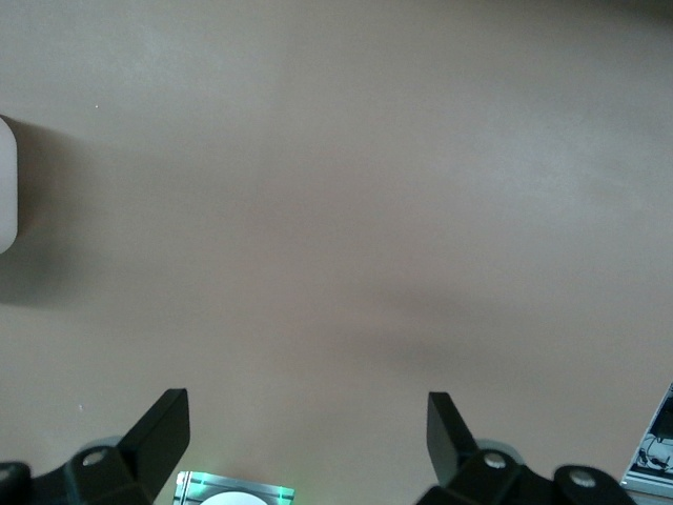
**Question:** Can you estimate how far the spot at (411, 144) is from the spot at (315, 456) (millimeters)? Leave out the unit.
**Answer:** 521

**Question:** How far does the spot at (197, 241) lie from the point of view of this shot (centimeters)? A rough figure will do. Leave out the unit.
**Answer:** 58

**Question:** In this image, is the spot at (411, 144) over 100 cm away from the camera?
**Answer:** no

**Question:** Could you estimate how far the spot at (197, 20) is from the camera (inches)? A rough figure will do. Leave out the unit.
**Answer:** 20

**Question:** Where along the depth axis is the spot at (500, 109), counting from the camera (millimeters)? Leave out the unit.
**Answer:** 568

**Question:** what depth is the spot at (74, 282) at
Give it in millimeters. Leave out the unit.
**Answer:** 582

